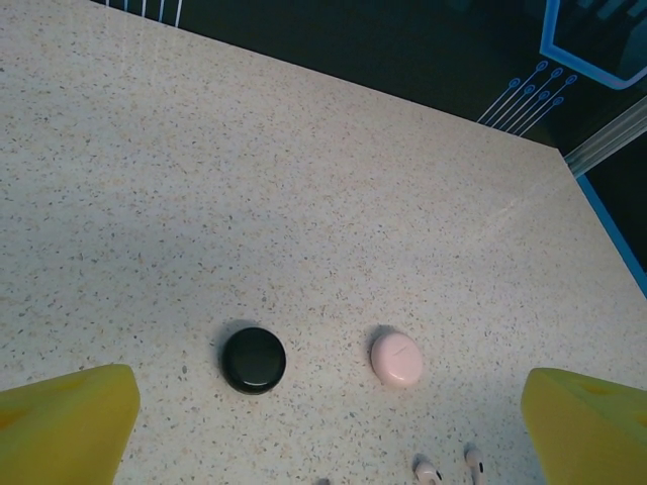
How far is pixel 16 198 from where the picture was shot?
0.290m

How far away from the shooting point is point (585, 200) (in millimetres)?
720

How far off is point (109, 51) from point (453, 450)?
511 mm

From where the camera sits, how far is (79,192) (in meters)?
0.313

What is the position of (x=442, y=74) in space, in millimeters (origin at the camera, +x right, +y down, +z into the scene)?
(180, -254, 592)

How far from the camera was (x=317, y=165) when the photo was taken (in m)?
0.453

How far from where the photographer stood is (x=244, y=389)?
277mm

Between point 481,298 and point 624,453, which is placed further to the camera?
point 481,298

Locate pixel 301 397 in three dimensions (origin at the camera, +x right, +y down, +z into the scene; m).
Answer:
(-0.017, 0.122, 0.306)

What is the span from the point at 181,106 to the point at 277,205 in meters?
0.147

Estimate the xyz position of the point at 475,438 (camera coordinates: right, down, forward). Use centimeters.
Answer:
(13.9, 17.9, 35.5)

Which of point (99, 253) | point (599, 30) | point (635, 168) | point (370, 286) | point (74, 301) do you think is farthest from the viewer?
point (635, 168)

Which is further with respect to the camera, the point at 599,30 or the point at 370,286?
the point at 599,30

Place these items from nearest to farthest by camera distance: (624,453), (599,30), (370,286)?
(624,453), (370,286), (599,30)

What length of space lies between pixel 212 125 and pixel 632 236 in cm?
75.8

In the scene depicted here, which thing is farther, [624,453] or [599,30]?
[599,30]

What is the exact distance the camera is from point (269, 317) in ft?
1.081

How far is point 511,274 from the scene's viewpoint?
0.505 m

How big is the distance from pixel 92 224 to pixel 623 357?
0.639 meters

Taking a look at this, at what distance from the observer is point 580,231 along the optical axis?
0.647 m

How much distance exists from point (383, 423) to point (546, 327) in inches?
10.89

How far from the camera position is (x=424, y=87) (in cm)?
60.7

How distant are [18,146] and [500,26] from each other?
0.583 metres
